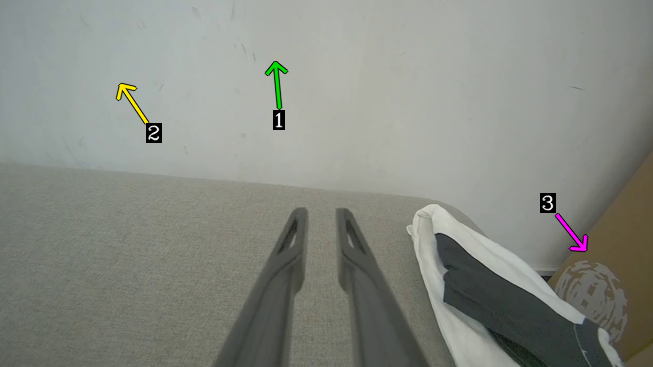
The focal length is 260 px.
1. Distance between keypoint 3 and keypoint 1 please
85.8 centimeters.
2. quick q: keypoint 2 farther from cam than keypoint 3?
No.
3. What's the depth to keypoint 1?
46.5 centimeters.
